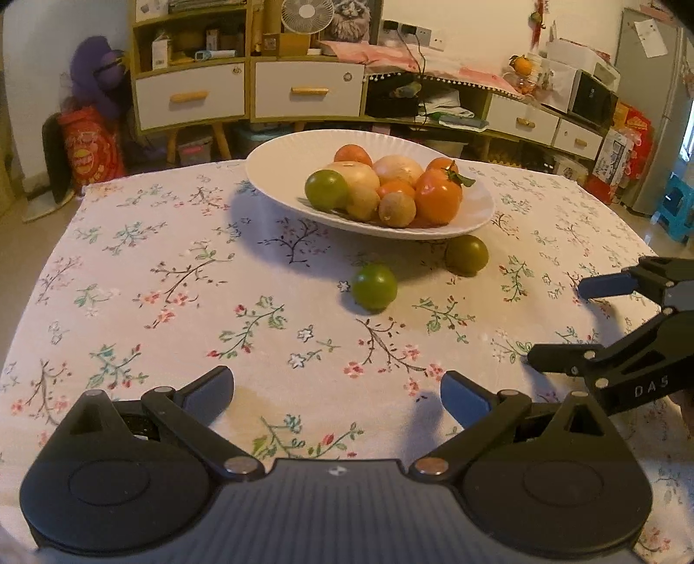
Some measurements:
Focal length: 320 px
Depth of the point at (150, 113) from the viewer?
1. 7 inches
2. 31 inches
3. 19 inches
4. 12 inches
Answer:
2
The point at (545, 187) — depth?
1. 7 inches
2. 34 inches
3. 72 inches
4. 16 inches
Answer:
4
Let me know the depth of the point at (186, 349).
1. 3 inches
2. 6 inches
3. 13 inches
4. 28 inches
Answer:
2
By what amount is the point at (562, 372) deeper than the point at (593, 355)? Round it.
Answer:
1 inch
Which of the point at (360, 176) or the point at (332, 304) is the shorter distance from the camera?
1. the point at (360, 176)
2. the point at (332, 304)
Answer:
2
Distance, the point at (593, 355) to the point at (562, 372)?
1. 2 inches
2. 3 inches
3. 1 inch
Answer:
3
